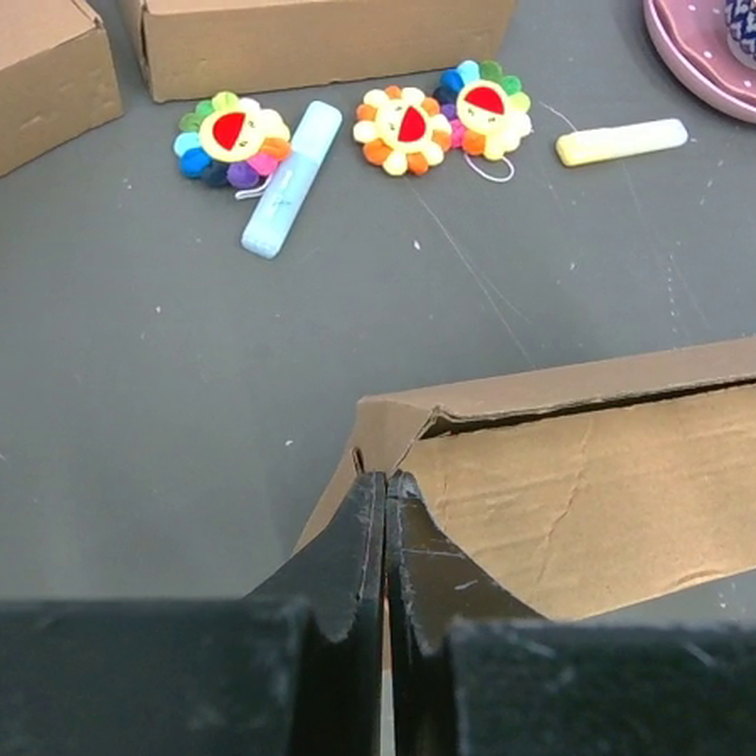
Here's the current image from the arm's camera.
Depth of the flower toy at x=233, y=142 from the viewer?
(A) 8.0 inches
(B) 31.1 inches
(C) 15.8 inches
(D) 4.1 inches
(C)

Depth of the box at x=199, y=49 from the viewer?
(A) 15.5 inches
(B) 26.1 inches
(A)

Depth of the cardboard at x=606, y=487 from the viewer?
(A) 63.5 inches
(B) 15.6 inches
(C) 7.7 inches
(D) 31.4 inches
(C)

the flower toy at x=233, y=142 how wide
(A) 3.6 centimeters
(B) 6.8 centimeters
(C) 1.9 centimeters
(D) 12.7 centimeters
(B)

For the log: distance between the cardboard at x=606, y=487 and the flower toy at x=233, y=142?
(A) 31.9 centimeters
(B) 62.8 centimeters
(A)

